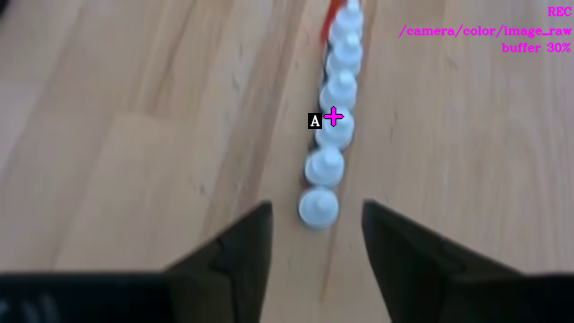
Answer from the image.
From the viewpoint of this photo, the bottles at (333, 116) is 13 centimetres away.
